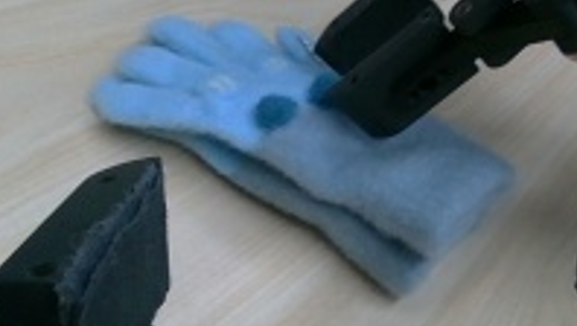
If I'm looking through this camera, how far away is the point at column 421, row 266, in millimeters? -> 185
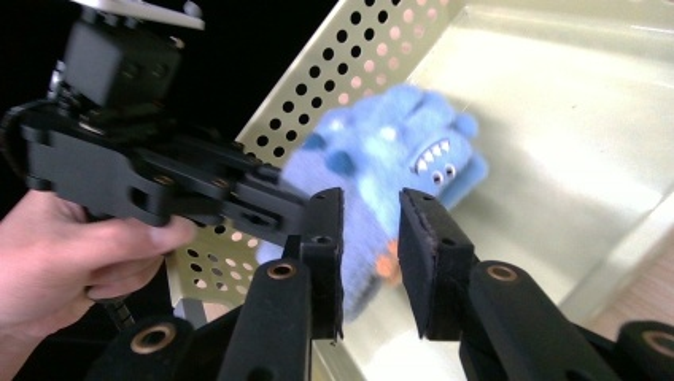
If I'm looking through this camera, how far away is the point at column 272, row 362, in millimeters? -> 41
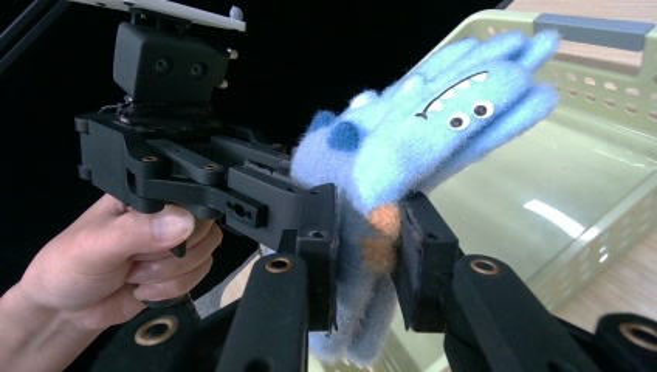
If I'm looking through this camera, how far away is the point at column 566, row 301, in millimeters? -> 213
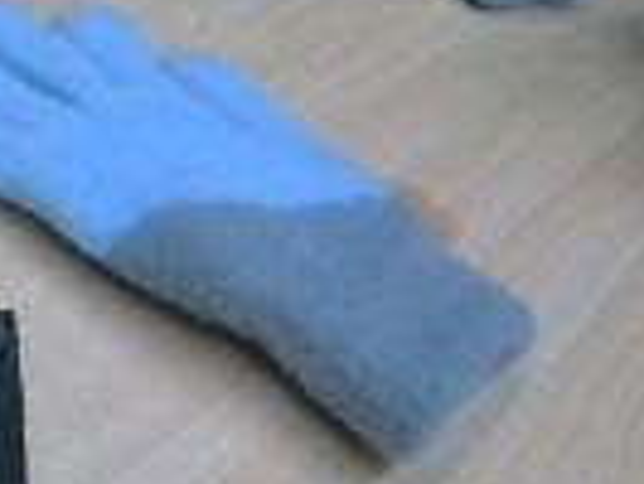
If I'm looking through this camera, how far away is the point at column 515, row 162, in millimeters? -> 286
